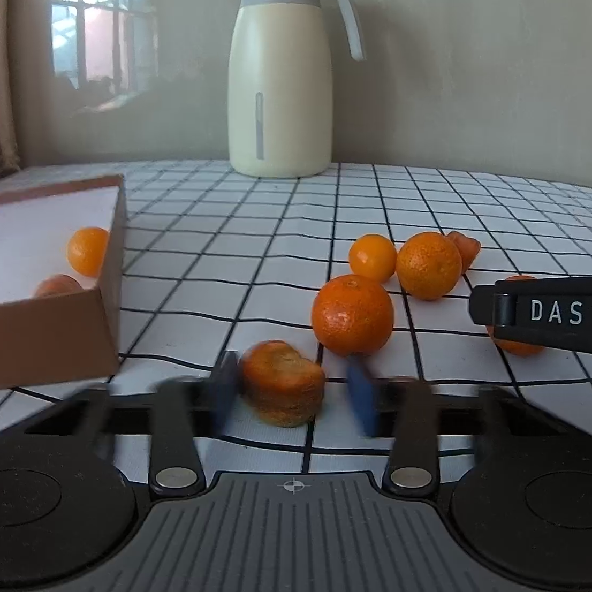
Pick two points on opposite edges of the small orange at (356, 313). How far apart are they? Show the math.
True size ~ 3.8 cm
Edge pixels: (311, 320), (392, 309)
Apparent size = sqrt((392 - 311)**2 + (320 - 309)**2) = 82 px
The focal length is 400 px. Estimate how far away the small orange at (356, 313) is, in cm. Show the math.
Distance from the camera = focal length * true size / apparent size = 400 * 3.8 / 82 = 18.5 cm
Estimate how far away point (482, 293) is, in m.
0.138
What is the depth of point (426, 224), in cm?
34.5
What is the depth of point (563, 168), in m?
0.538
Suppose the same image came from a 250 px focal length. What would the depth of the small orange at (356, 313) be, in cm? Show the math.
Distance from the camera = focal length * true size / apparent size = 250 * 3.8 / 82 = 11.6 cm
